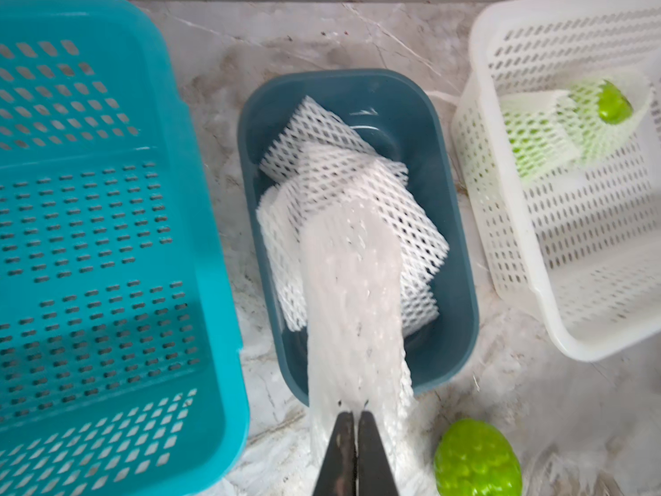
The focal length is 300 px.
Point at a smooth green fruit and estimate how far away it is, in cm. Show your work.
Location: (478, 472)
Opposite edges: (434, 466), (519, 466)
Size in the image = 519 − 434 = 85 px
Real size ≈ 7.1 cm
Distance from the camera = focal length × real size / size in the image = 300 × 7.1 / 85 = 25.1 cm
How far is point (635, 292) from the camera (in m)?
0.281
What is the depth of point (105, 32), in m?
0.168
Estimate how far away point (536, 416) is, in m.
0.329
